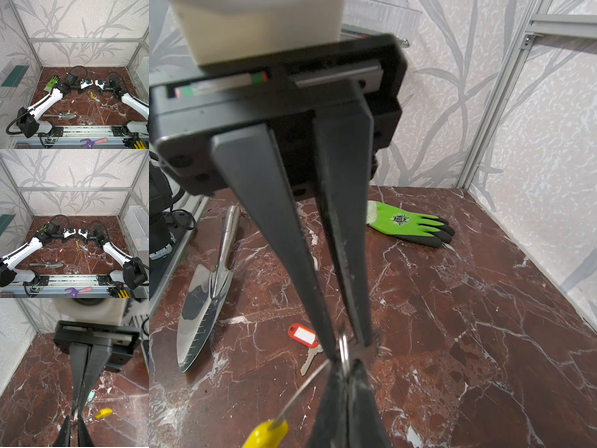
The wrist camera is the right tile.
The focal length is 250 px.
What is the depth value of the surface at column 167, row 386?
27 cm.
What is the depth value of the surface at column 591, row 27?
51 cm.
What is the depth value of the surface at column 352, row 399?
7 cm.
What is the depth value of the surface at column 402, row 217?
60 cm.
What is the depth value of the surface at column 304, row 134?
9 cm.
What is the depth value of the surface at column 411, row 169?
80 cm.
